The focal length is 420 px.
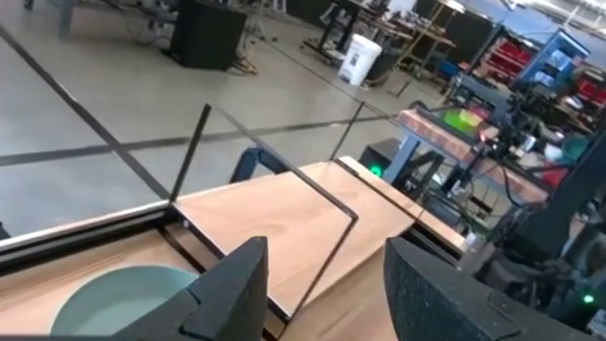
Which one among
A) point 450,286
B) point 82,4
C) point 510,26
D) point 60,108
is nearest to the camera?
point 450,286

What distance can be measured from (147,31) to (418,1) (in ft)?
9.890

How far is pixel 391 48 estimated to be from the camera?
4879 millimetres

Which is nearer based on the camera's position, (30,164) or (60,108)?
(30,164)

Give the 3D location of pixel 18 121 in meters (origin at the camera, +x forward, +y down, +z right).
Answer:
(2.085, -0.253, -1.458)

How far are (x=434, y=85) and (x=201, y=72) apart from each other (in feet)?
8.821

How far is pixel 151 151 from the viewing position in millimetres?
2368

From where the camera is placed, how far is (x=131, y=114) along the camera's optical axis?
2.638 metres

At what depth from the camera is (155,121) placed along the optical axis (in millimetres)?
2710

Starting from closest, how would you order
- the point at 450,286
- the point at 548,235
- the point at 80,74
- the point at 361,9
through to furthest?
1. the point at 450,286
2. the point at 548,235
3. the point at 80,74
4. the point at 361,9

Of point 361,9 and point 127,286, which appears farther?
point 361,9

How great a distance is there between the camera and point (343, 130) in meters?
4.057

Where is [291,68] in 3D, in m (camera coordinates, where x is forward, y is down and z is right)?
(5.047, -1.224, -0.141)

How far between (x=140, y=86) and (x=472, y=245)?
2825 millimetres

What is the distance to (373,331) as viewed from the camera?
52.2 centimetres

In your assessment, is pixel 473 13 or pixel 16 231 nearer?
pixel 16 231

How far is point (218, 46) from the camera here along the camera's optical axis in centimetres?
385.2

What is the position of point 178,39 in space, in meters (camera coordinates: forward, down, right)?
(3.710, -1.170, -1.110)

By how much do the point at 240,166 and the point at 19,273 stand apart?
1.385ft

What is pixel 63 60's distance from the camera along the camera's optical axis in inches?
114.01

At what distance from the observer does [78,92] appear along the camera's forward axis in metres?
2.592

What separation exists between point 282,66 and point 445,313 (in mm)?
5128

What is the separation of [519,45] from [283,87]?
2.342 meters
